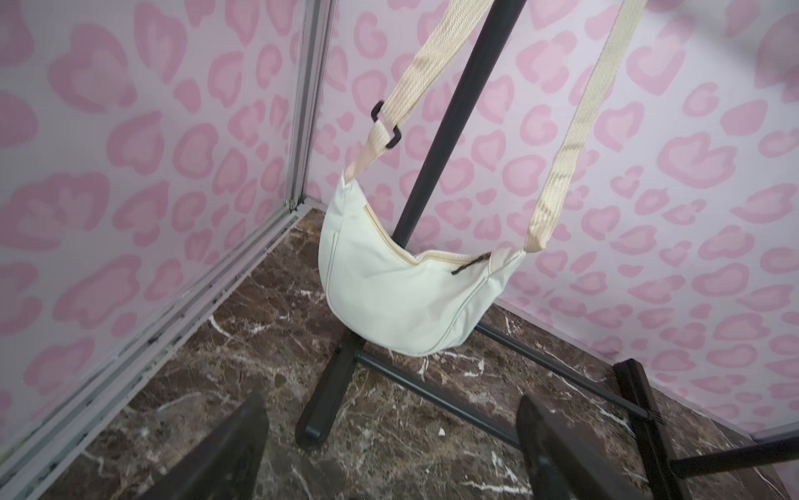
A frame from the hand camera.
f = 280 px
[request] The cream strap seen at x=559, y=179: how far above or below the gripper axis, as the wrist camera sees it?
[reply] About 2.6 cm up.
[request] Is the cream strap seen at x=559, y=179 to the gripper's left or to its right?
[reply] The answer is right.
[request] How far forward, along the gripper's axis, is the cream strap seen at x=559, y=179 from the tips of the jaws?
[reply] 18.9 cm along the approach axis.
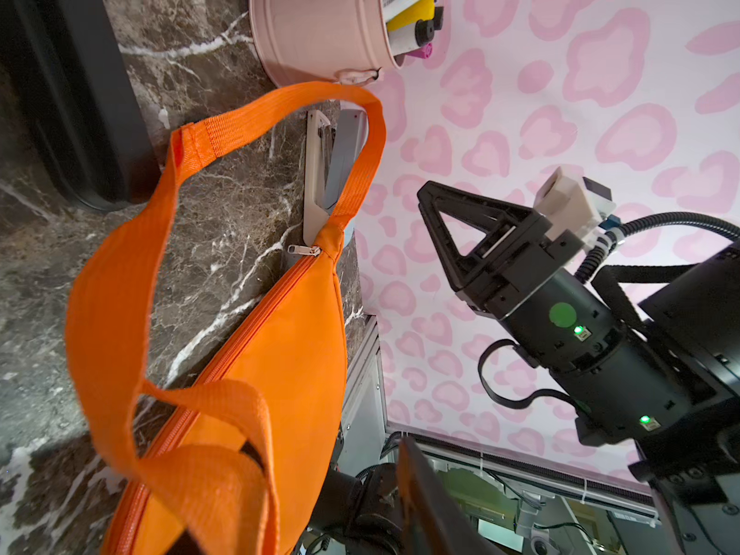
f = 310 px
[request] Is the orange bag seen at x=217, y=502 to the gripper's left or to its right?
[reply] The answer is left.
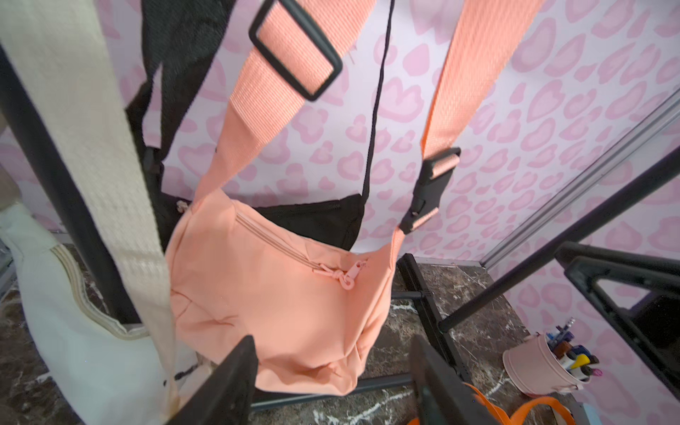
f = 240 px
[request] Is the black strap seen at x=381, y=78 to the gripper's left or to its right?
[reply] The answer is right.
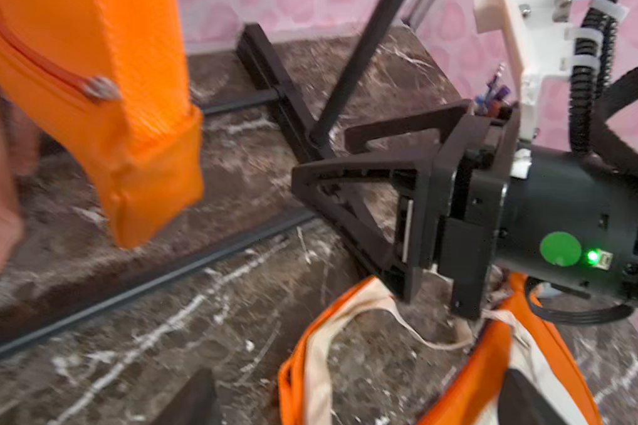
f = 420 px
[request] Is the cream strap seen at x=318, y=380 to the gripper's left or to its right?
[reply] The answer is left.
